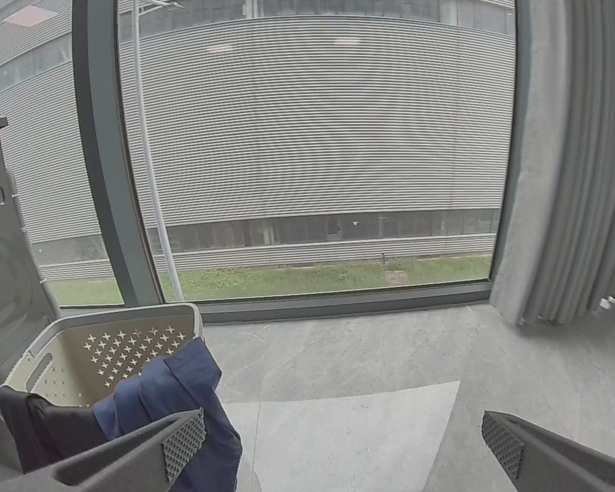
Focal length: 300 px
Measured in 3D, the distance from the spot at (163, 377) to the spot at (248, 383) is 0.495 m.
As far as I can tell, the spot at (473, 78) is 0.903 m from the camera.
Between the spot at (163, 377) and the spot at (248, 383), the one more in the foreground is the spot at (163, 377).
As far as I can tell, the spot at (58, 290) is 1.140 m from the camera.
The range from the camera to the spot at (453, 296) is 1.125 m.
Measured in 3D, the distance from the spot at (148, 66) to the spot at (107, 267) is 0.766 m.
